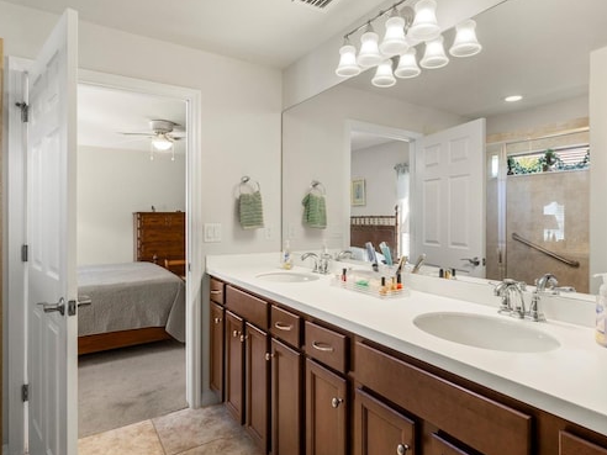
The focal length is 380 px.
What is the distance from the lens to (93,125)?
15.3 ft

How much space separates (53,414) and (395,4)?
7.72ft

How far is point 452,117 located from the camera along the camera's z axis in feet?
5.41

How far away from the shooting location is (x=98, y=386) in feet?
9.33

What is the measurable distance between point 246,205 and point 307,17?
48.2 inches

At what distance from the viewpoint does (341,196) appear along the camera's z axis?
2397 mm

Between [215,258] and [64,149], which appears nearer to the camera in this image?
[64,149]

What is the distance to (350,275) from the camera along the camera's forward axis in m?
2.13

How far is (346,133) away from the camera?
2332 millimetres

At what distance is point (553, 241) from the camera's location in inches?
51.1

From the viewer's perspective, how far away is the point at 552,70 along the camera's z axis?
1.28m

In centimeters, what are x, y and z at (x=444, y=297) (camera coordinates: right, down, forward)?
(63, 31, 164)

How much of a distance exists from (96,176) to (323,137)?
480 centimetres

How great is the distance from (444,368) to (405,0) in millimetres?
1574

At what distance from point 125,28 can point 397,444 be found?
2514mm

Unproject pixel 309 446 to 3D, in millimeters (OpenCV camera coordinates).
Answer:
(25, 880, 1529)

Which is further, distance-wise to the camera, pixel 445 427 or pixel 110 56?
pixel 110 56

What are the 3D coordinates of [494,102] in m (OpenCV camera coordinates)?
(0.78, -0.51, 1.48)

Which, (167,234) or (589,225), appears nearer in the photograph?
(589,225)

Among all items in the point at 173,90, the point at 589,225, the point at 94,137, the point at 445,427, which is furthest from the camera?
the point at 94,137

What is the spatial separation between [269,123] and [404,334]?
81.4 inches

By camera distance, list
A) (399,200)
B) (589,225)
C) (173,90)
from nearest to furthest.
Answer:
(589,225), (399,200), (173,90)

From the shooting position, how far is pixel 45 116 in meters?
1.72
